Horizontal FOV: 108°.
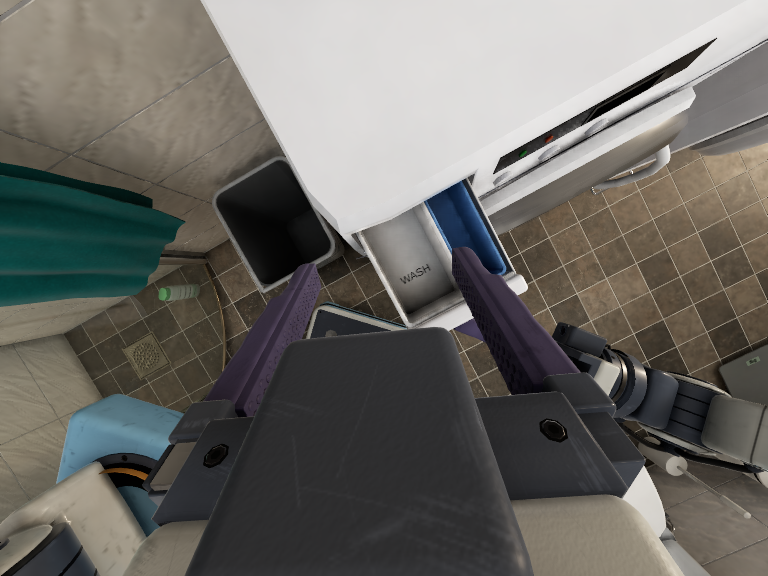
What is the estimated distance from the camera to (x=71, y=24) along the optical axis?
0.383 m

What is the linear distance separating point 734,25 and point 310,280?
379 mm

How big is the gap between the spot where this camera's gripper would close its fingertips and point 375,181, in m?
0.094

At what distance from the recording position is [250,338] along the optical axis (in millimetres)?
107

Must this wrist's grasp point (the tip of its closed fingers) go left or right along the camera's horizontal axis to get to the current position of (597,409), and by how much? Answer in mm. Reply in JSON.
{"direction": "right", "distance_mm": 51}

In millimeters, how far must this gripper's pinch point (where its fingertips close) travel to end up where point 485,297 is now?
70

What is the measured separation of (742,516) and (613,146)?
170.4 cm

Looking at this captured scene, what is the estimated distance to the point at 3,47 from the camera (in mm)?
371

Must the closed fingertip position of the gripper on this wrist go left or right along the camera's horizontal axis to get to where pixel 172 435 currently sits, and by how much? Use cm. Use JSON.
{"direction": "left", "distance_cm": 5.4}

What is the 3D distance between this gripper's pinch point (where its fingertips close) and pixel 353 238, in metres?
0.099

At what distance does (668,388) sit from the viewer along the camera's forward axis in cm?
26.5

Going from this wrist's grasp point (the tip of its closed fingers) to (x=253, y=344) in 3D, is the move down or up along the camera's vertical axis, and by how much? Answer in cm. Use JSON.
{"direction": "down", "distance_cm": 3.3}

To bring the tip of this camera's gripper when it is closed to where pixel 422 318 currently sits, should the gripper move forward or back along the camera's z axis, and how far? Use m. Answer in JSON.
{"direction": "forward", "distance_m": 0.091}

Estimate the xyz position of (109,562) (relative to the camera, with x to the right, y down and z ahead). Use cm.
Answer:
(-23.2, 23.2, 23.5)

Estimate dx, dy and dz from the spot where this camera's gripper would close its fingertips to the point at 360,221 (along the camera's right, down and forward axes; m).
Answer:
(-0.020, -0.044, 0.066)

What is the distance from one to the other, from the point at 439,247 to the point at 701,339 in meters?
1.816

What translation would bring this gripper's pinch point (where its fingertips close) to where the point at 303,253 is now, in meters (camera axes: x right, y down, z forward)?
(-0.391, -0.155, 1.177)

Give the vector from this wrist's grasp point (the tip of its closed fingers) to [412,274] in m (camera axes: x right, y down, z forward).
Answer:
(0.031, -0.003, 0.139)

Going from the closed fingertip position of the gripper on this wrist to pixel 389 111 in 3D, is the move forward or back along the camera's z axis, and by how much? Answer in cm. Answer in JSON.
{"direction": "forward", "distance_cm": 5.2}

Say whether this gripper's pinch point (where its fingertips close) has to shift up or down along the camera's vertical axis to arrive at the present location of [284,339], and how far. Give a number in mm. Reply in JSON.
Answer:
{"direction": "down", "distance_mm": 33}
